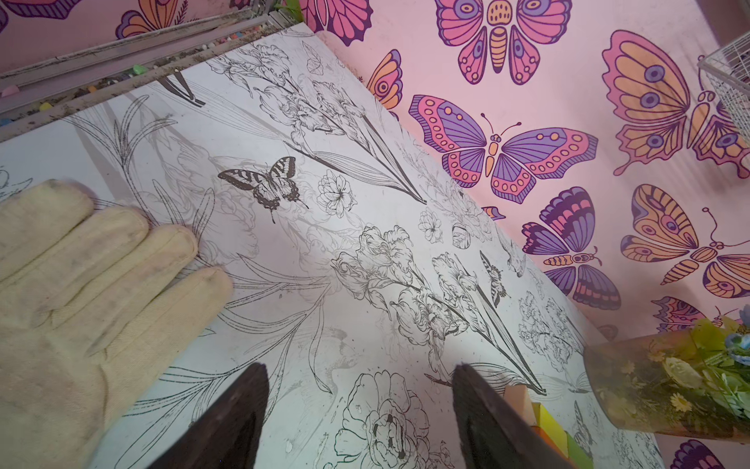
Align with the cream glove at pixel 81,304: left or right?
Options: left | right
left
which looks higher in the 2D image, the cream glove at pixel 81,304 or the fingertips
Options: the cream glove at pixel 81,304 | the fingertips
the cream glove at pixel 81,304
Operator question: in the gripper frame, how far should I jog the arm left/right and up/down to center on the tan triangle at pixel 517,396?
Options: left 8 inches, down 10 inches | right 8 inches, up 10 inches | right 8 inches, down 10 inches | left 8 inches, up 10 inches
right 8 inches, down 10 inches
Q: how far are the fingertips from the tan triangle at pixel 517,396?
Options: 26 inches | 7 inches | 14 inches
14 inches
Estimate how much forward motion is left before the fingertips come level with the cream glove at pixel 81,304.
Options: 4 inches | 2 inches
2 inches
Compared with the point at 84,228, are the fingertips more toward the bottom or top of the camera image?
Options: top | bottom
bottom
